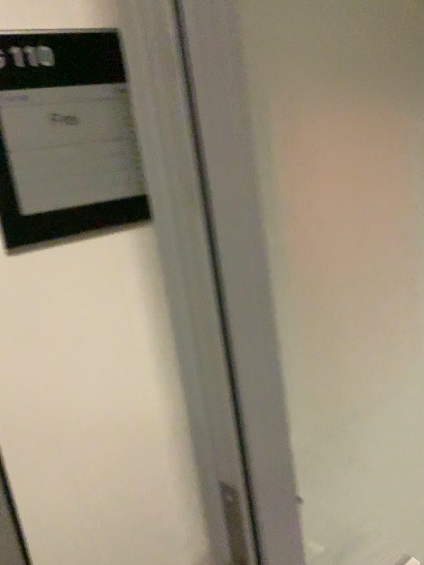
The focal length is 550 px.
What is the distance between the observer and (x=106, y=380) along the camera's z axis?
66 cm

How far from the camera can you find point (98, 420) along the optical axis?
662 mm

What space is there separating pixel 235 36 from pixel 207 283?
10.2 inches

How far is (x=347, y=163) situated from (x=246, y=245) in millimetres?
366

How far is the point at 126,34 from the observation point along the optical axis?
0.56 metres

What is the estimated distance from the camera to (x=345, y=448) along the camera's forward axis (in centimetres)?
95

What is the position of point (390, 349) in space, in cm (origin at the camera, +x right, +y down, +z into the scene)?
(32, 12, 97)

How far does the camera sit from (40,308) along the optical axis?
1.99ft

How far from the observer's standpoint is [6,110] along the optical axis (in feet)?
1.85

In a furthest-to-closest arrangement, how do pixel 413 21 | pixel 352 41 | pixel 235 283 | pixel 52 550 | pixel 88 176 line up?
pixel 413 21 > pixel 352 41 > pixel 52 550 > pixel 88 176 > pixel 235 283

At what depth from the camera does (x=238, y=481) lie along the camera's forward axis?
0.62 m

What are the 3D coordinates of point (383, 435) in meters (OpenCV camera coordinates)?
(0.31, 0.28, 1.00)

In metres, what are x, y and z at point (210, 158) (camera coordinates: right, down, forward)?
(0.00, -0.12, 0.54)

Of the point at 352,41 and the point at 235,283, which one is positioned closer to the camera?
the point at 235,283

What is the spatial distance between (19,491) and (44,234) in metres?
0.29

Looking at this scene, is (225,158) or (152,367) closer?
(225,158)

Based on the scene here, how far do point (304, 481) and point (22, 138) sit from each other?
2.26 ft

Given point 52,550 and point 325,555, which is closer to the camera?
point 52,550

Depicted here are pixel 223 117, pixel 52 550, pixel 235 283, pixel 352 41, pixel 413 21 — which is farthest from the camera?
pixel 413 21

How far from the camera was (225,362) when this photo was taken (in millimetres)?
592

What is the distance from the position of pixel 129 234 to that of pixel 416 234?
551 mm

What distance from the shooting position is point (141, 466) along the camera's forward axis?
2.29 ft

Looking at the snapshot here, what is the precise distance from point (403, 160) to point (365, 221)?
13cm
